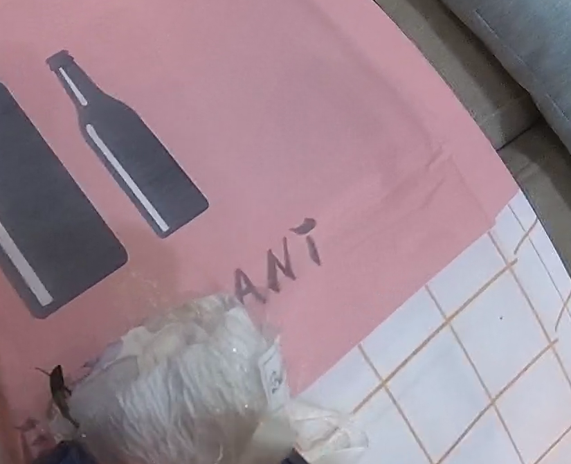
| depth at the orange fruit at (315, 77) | Not in view |
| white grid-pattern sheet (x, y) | (491, 352) |
